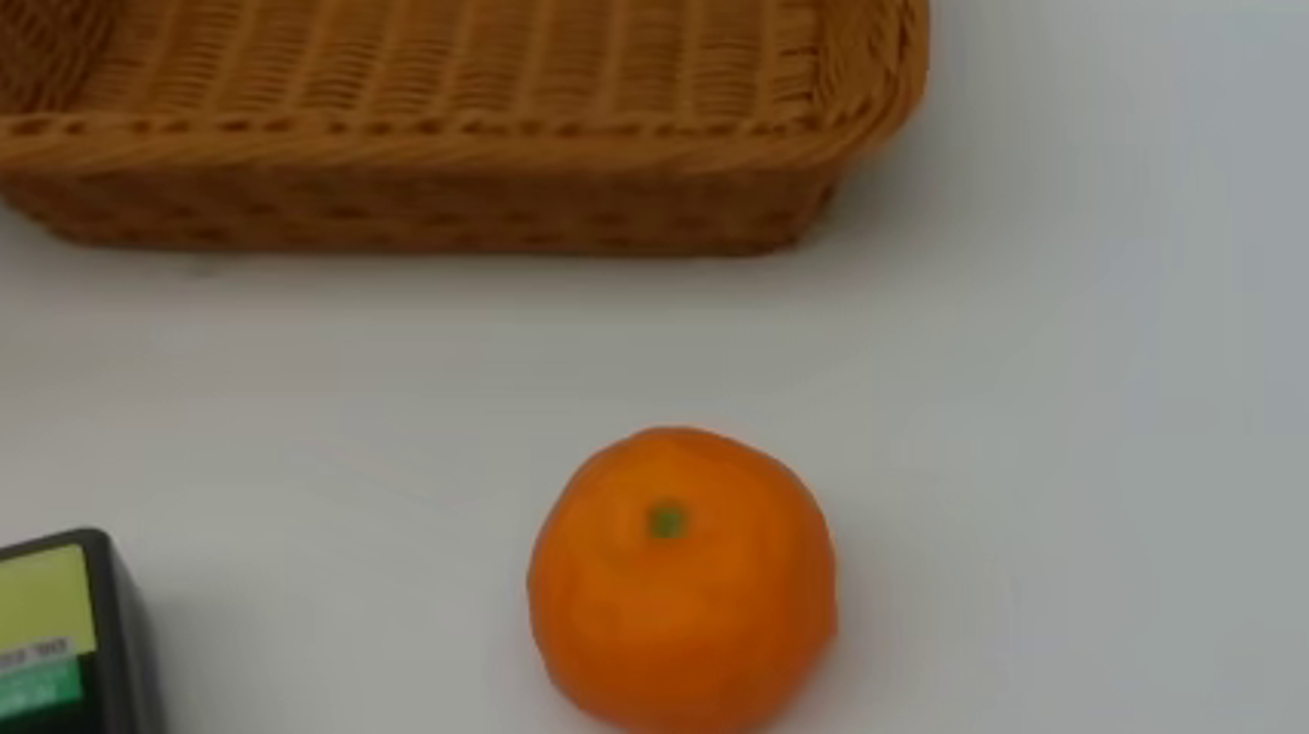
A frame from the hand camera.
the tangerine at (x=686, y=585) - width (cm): 7.0
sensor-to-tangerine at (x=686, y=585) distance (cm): 40.4
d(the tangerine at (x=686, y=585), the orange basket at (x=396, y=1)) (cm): 31.6
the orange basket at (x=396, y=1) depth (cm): 63.6
